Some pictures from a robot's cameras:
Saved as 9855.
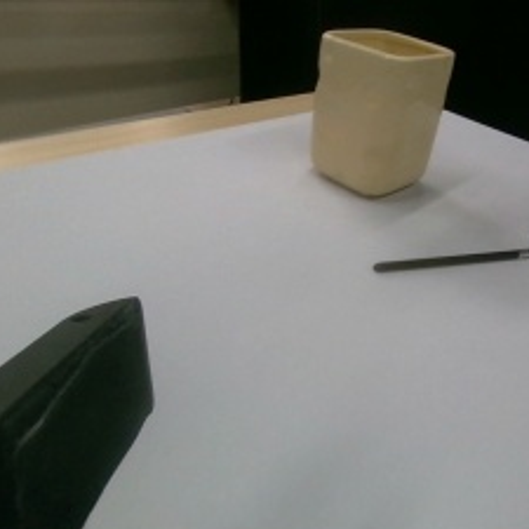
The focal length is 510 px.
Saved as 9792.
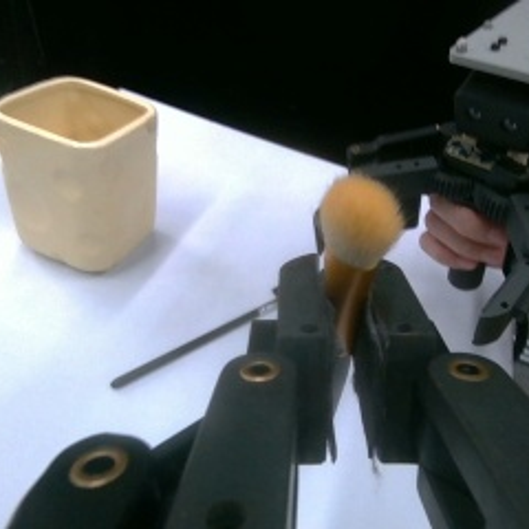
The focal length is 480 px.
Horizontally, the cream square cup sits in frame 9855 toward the right.
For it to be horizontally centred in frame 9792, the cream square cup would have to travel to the right.
